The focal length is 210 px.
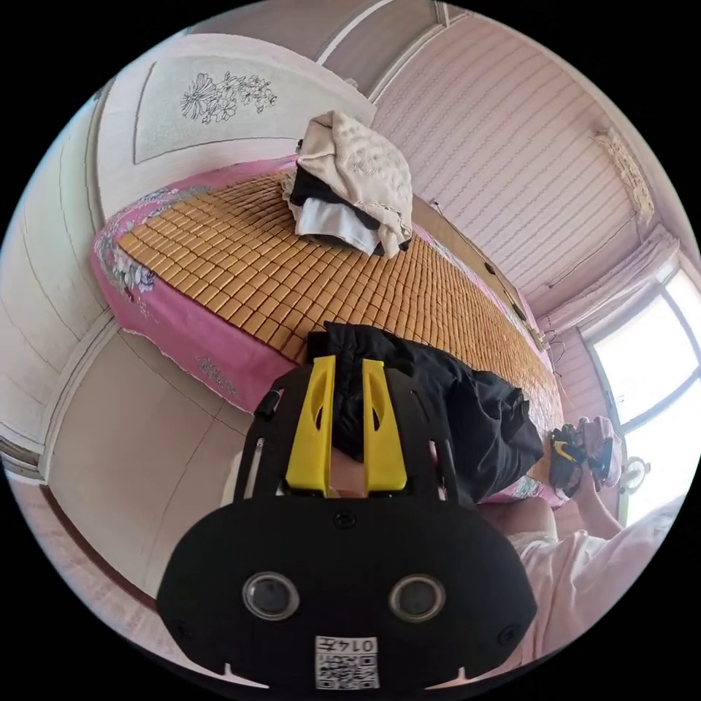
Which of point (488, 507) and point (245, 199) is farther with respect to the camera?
point (488, 507)

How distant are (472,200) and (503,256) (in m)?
0.660

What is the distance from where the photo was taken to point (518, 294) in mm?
1642

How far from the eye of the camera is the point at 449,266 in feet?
2.818

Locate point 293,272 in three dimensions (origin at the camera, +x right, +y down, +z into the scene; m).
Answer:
(-0.119, -0.170, 0.380)

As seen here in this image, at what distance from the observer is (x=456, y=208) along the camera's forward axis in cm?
146.4

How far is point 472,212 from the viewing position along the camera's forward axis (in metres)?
1.428

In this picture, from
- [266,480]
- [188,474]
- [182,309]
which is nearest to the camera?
[266,480]

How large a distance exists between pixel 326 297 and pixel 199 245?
0.944ft

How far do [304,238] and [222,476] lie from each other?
78.0 centimetres

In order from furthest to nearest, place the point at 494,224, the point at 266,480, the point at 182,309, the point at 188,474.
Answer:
the point at 494,224 > the point at 188,474 > the point at 182,309 > the point at 266,480

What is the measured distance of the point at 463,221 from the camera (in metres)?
1.532

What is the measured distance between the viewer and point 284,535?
4.0 cm

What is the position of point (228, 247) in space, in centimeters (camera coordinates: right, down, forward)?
(-25.2, -22.2, 33.5)

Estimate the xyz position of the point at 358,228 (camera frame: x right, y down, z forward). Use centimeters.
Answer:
(1.3, -28.8, 40.9)

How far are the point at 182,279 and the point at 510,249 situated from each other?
2.452 metres

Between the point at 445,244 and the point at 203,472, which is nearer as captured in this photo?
the point at 203,472

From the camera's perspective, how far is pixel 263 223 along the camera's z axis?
410 mm

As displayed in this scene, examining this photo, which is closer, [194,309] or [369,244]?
[194,309]

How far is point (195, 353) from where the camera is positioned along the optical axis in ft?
1.042

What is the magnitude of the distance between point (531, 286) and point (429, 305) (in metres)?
2.186

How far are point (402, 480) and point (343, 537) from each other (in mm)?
28

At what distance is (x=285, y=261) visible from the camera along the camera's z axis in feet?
1.266
